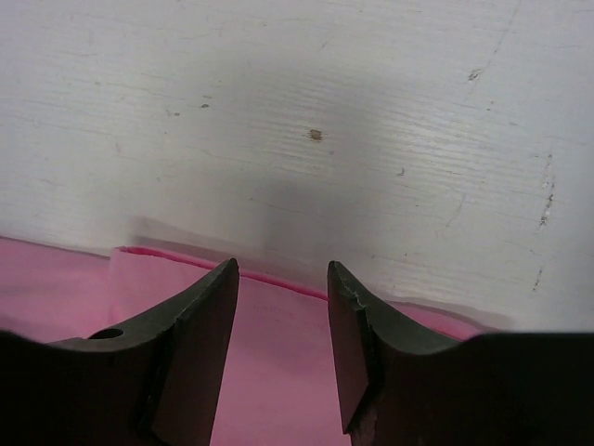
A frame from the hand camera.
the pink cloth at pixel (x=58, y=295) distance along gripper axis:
2.0 cm
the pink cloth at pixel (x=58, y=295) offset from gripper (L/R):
13.3 cm to the left
